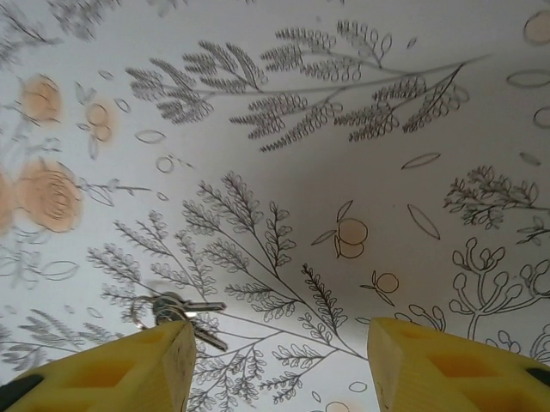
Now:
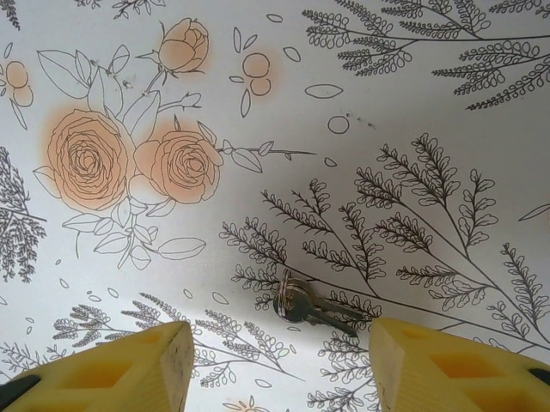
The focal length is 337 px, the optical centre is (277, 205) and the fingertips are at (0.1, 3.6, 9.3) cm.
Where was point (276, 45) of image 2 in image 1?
[110, 98]
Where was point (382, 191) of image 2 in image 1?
[204, 221]
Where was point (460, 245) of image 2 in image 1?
[270, 266]
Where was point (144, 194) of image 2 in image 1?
[25, 224]
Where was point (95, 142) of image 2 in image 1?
out of view
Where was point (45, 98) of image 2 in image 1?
out of view
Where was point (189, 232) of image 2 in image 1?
[64, 256]
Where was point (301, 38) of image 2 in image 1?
[127, 91]
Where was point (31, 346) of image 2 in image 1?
out of view
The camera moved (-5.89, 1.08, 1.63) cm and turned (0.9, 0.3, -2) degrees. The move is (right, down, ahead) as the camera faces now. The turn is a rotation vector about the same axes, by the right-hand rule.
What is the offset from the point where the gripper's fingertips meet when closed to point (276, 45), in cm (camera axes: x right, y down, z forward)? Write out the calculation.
Match in image 1: (110, 98)
Lens distortion: small
With the camera's turn undone = (110, 98) rotated by (-0.9, -0.3, 2) degrees = (112, 98)
Parallax in x = 112 - 276 = -164 px
Pixels from centre = 112 - 277 = -165 px
Depth = (focal length * move right - pixels from centre * move ahead) / parallax = (337 * (-5.89) - (-165) * 1.63) / (-164) = (-1984.93 - (-268.95)) / (-164) = -1715.98 / (-164) = 10.5 cm
Right of the camera = (x - centre x) * depth / focal length = (276 - 277) * 10.5 / 337 = 0.0 cm
Down from the camera = (y - centre y) * depth / focal length = (45 - 205) * 10.5 / 337 = -5.0 cm
From the fingertips = (right, down, depth) - fingertips = (0.0, -5.0, 10.5) - (0.1, 3.6, 9.3) = (-0.1, -8.6, 1.2) cm
Would the fingertips close on that exact spot? no
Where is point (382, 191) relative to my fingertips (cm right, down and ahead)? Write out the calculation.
Match in image 1: (204, 221)
Lens distortion: small
With the camera's turn undone = (204, 221) rotated by (-0.9, -0.3, 2) degrees = (201, 224)
Parallax in x = 201 - 382 = -181 px
Pixels from centre = 201 - 277 = -76 px
Depth = (focal length * move right - pixels from centre * move ahead) / parallax = (337 * (-5.89) - (-76) * 1.63) / (-181) = (-1984.93 - (-123.88)) / (-181) = -1861.05 / (-181) = 10.3 cm
Right of the camera = (x - centre x) * depth / focal length = (382 - 277) * 10.3 / 337 = 3.2 cm
Down from the camera = (y - centre y) * depth / focal length = (191 - 205) * 10.3 / 337 = -0.4 cm
From the fingertips = (right, down, depth) - fingertips = (3.2, -0.4, 10.3) - (0.1, 3.6, 9.3) = (3.1, -4.0, 1.0) cm
Would the fingertips close on that exact spot? no
